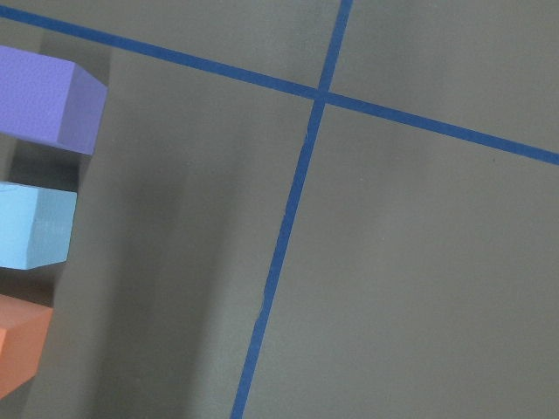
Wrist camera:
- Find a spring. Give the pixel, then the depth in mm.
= not found
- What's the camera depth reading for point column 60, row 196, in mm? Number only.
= 321
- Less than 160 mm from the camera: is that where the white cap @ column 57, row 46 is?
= not in this picture
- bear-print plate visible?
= no
